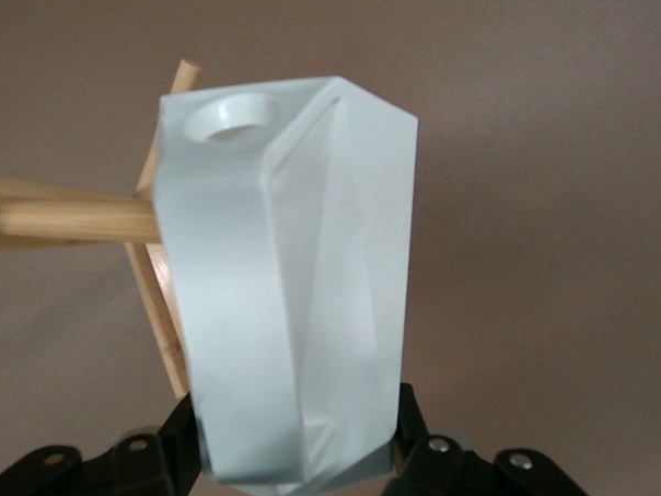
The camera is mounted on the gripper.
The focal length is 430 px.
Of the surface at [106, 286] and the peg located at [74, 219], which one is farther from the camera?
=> The surface at [106, 286]
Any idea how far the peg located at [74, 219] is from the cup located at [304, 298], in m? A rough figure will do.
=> 0.06 m
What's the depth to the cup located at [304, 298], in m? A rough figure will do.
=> 0.11 m
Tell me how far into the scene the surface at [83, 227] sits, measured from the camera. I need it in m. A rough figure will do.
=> 0.10 m
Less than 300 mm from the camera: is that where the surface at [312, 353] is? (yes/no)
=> Yes
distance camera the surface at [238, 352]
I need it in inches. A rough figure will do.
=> 4 in
